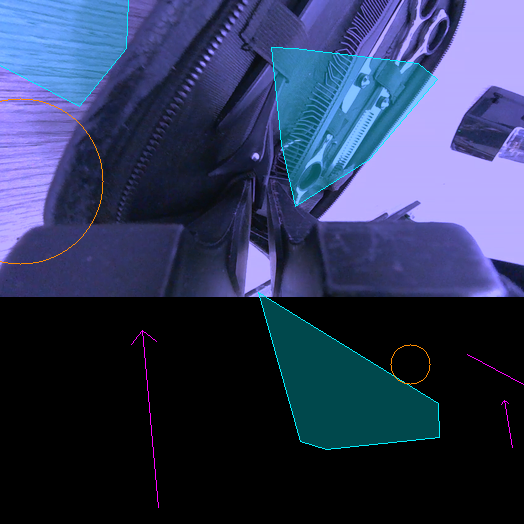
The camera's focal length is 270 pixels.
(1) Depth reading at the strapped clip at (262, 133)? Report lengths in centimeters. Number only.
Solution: 12.3
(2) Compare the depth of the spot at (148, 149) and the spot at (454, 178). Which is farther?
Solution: spot at (454, 178)
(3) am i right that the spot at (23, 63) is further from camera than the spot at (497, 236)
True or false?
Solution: False
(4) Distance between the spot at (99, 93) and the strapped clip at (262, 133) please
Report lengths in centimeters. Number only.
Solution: 6.5
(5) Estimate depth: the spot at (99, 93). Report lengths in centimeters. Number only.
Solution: 8.6
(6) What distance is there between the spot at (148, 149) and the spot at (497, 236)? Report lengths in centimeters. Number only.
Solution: 83.2
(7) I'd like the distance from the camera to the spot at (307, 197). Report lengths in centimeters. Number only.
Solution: 19.2
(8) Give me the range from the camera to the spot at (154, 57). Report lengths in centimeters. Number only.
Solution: 8.7
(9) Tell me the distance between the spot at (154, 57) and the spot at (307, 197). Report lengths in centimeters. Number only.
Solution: 14.1
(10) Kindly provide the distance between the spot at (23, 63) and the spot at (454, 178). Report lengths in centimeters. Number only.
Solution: 83.4
